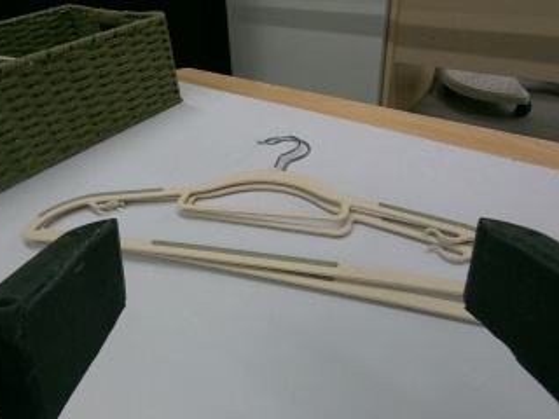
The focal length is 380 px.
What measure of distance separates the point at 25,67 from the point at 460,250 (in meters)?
0.445

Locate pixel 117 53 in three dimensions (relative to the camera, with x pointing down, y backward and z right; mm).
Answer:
(-191, -451, -197)

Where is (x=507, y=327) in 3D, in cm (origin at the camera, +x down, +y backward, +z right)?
(2.6, -8.5, 4.9)

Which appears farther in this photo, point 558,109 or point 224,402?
point 558,109

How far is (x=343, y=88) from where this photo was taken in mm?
1601

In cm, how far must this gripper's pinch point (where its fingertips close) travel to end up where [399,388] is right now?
15.0

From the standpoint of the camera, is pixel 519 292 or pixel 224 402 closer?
pixel 519 292

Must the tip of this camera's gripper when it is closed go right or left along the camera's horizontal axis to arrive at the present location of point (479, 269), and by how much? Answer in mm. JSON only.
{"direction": "right", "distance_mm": 44}

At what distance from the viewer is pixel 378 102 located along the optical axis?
1.557 metres

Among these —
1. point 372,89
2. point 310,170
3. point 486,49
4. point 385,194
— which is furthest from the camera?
point 372,89

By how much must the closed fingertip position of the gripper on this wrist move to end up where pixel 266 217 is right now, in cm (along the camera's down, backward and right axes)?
(0.0, -22.2, -1.5)

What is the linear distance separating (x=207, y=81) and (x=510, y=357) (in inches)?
23.84

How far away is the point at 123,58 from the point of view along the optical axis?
0.460m

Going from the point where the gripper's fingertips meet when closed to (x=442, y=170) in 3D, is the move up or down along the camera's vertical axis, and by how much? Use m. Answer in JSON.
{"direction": "up", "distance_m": 0.044}

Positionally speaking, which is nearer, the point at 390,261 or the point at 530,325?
the point at 530,325

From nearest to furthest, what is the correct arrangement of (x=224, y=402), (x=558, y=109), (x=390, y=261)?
(x=224, y=402), (x=390, y=261), (x=558, y=109)

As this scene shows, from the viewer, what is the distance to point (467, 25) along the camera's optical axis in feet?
4.149

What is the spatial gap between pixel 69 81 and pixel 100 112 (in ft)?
0.169

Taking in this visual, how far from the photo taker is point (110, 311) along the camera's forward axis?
0.273 feet

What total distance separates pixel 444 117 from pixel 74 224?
67.74 inches

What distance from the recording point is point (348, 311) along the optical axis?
0.835ft

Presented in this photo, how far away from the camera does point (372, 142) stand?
0.425 metres

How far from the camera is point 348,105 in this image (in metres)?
0.552

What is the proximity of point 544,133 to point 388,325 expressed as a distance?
1697mm

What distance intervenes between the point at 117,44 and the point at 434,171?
15.28 inches

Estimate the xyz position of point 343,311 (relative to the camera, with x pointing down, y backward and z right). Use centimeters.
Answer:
(6.8, -25.5, 4.2)

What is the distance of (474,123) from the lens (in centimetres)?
167.6
